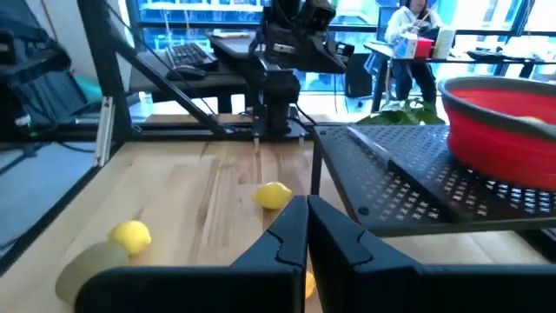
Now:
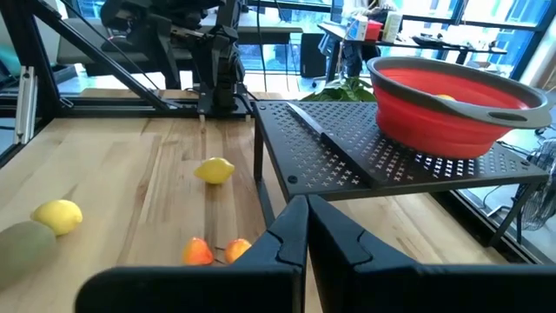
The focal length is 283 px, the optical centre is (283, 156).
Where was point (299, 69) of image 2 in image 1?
[343, 90]
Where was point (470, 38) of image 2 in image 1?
[537, 49]
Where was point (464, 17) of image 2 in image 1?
[527, 28]
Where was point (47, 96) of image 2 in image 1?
[121, 123]
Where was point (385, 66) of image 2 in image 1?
[457, 87]
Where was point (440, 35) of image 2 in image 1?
[499, 48]
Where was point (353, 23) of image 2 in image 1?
[401, 41]
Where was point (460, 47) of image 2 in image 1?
[525, 60]
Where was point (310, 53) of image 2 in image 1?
[355, 73]
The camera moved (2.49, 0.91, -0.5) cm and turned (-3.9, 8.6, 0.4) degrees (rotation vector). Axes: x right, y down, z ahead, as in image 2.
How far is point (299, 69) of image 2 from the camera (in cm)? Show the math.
Match in image 1: (343, 90)
Lens distortion: small
With the camera's turn undone = (343, 90) rotated by (3.9, -8.6, -0.4) degrees = (300, 71)
Disparity in y = 71 - 69 = 2 px, too small to triangulate
Depth ≈ 362.6 cm
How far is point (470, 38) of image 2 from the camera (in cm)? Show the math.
Match in image 1: (537, 49)
Lens distortion: small
With the camera's turn undone = (537, 49) rotated by (3.9, -8.6, -0.4) degrees = (474, 38)
Disparity in x = 474 - 470 = 4 px, too small to triangulate
Depth ≈ 273.8 cm
